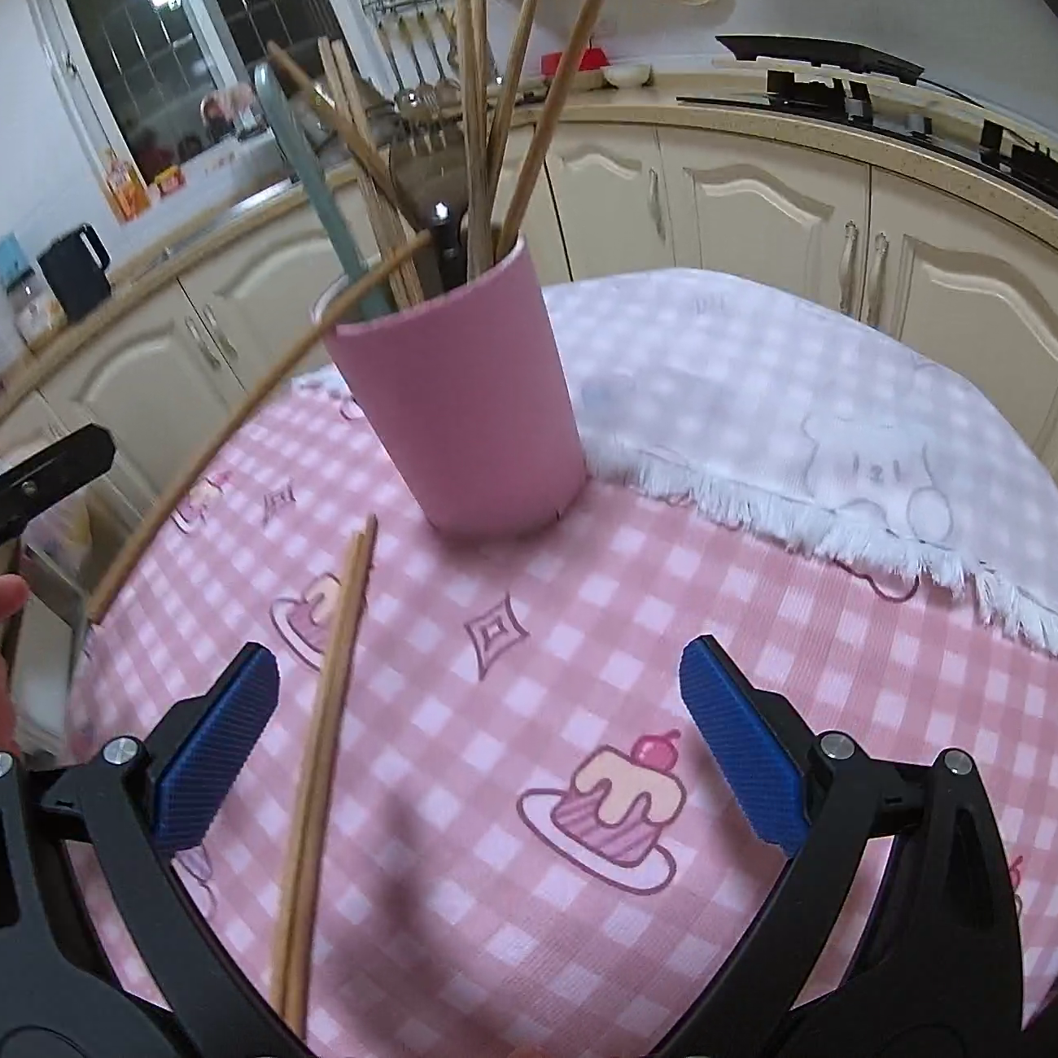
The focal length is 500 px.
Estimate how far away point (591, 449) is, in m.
0.232
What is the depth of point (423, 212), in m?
0.178
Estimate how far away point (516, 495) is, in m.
0.198
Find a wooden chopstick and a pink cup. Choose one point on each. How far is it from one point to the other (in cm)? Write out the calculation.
Wooden chopstick: pixel (329, 317), depth ≈ 14.6 cm
Pink cup: pixel (460, 387), depth ≈ 15.8 cm
Difference in the image plane ≈ 4.6 cm
Depth difference = 15.8 − 14.6 = 1.2 cm
Straight-line distance = √(difference in the image plane² + depth difference²) = √(4.6² + 1.2²) = 4.8 cm
